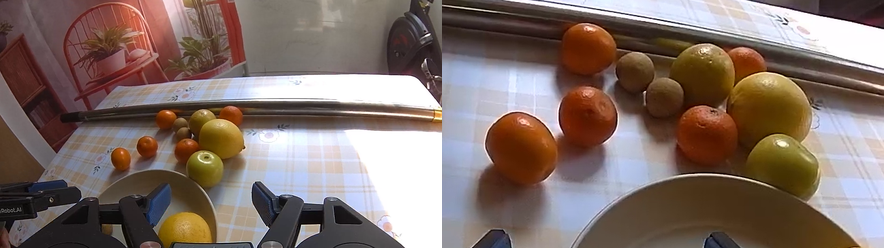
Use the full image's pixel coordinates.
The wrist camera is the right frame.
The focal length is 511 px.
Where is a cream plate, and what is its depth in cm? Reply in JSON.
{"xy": [663, 246], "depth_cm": 26.0}
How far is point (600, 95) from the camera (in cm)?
29.8
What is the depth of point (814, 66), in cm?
42.2
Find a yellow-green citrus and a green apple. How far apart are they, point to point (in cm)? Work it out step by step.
Yellow-green citrus: at (701, 73), depth ≈ 34.2 cm
Green apple: at (783, 164), depth ≈ 28.6 cm
Offset in the image plane ≈ 7.0 cm
Depth offset = 34.2 - 28.6 = 5.6 cm
Distance = sqrt(offset in the image plane^2 + depth offset^2) = sqrt(7.0^2 + 5.6^2) = 9.0 cm
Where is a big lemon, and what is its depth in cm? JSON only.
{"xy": [769, 110], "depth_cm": 31.8}
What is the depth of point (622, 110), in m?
0.343
